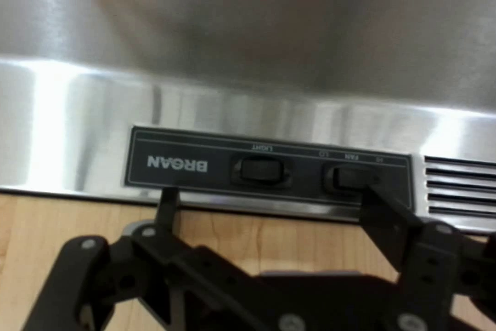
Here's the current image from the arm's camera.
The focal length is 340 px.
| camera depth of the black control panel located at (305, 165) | 17 centimetres |
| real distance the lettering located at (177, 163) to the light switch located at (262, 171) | 4 centimetres |
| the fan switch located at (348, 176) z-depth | 17 centimetres |
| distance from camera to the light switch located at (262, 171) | 17 centimetres |
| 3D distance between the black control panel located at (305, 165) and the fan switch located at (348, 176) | 2 centimetres |
